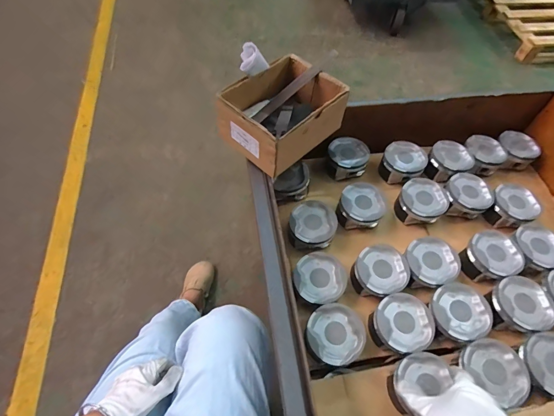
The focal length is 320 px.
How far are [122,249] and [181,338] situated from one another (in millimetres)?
646

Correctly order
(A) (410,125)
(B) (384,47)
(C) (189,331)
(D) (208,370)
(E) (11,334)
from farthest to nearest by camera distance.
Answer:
1. (B) (384,47)
2. (E) (11,334)
3. (A) (410,125)
4. (C) (189,331)
5. (D) (208,370)

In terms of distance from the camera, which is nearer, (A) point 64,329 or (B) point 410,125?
(B) point 410,125

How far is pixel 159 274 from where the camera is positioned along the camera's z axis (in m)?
1.120

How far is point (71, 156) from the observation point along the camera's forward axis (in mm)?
1233

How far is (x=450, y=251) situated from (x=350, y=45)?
174.8cm

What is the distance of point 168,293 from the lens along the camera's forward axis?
1091 millimetres

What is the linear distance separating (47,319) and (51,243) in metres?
0.240

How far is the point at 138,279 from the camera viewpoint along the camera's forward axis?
110.3cm

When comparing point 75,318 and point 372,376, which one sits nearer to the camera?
point 372,376

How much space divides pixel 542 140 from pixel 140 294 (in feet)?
4.021

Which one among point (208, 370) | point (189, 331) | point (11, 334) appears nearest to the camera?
point (208, 370)

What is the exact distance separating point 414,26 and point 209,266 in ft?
6.300

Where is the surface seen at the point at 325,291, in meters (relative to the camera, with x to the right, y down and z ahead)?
(0.083, 0.143, 0.550)

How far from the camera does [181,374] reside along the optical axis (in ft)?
1.709

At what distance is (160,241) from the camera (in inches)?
45.49

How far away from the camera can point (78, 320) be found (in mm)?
1019

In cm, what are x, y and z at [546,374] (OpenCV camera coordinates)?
(41.1, 25.5, 49.0)

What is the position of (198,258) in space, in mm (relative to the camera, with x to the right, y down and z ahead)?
(-285, 183, 1172)

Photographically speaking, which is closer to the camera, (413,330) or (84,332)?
(413,330)

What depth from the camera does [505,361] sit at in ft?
1.619

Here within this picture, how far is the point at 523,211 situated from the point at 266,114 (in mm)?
555

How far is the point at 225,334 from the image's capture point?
0.529 metres
